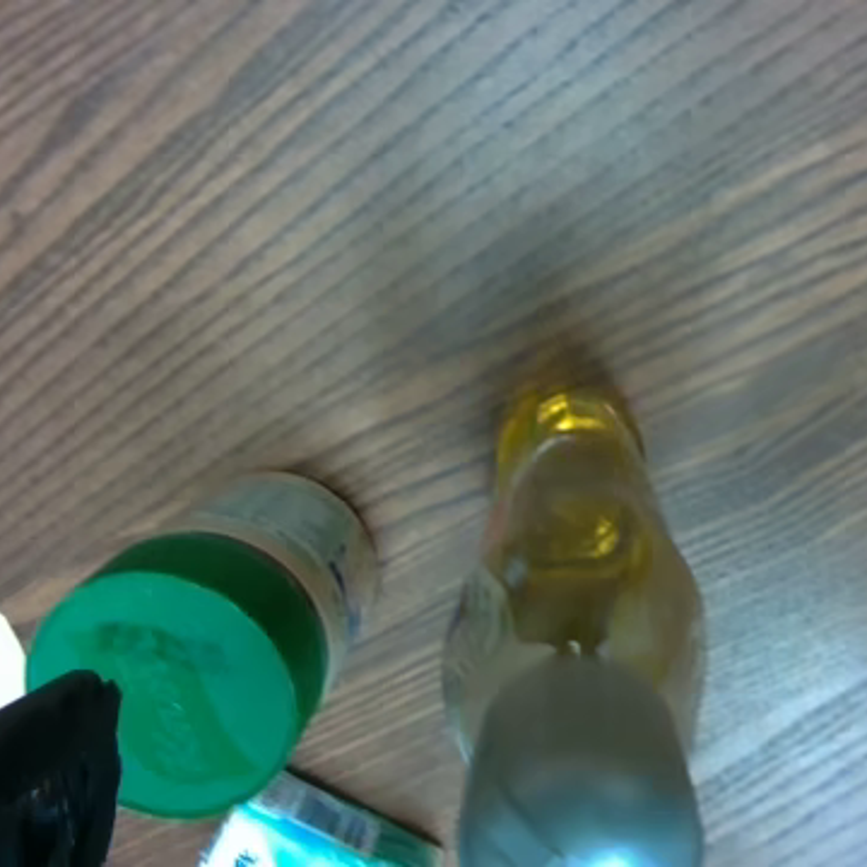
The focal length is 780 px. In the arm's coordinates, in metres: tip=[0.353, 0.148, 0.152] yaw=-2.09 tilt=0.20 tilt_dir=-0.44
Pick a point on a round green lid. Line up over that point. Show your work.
Round green lid: pixel (191, 624)
Spot straight below the gripper: (531, 657)
Gap right in the picture ≈ -0.078 m
Gap up in the picture ≈ -0.029 m (measured in the arm's xy plane; from this camera angle, the point appears above the landing spot)
Picture right, in the arm's axes = (cos(yaw), sin(yaw)) = (cos(-2.09), sin(-2.09)) = (-0.496, -0.868)
Picture up, in the arm's axes = (-sin(yaw), cos(yaw)) = (0.868, -0.496)
Move = gap right × picture right + gap up × picture up = -0.078 × (-0.496, -0.868) + (-0.029) × (0.868, -0.496) = (0.014, 0.082) m
Target = tip + move = (0.353, 0.148) + (0.014, 0.082) = (0.367, 0.230) m
Length of the move = √(0.014² + 0.082²) = 0.083 m
Lined up already (within 0.02 m)? 0.083 ≥ 0.02, so no
